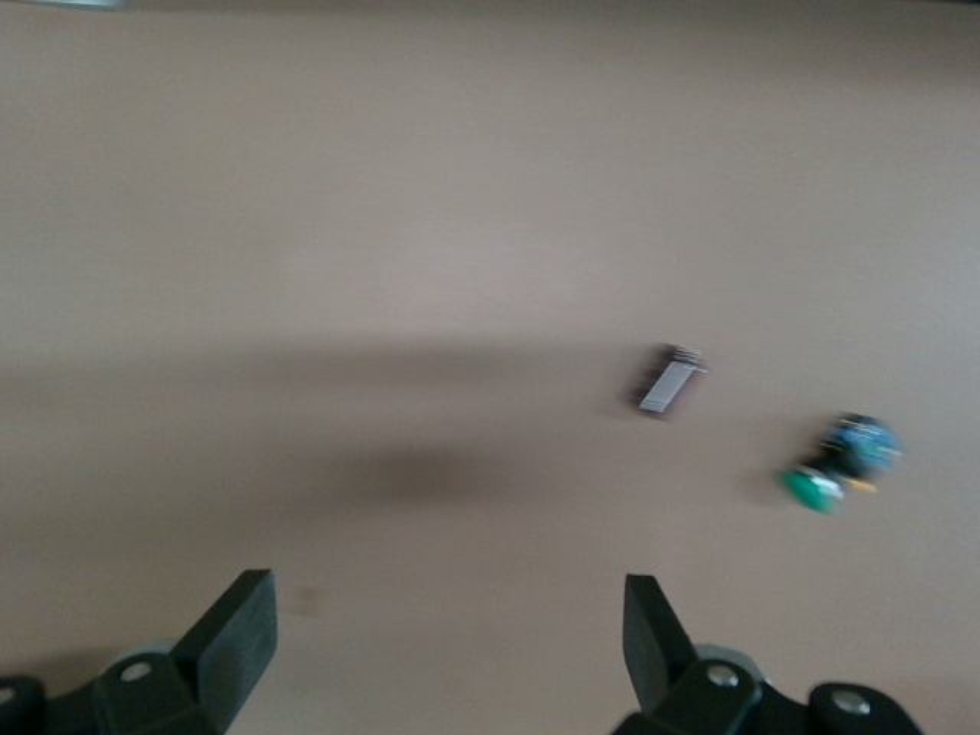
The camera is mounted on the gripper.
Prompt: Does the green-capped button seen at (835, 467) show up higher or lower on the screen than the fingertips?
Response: In the 2D image, the green-capped button seen at (835, 467) appears higher than the fingertips.

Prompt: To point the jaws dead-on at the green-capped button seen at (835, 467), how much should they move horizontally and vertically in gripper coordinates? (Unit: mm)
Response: It's 271mm to the right and 46mm down.

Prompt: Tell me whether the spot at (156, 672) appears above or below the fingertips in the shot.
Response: In the shot, the spot at (156, 672) is below the fingertips.

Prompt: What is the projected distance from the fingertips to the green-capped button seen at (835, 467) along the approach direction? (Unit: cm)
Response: That'd be 27.4cm.

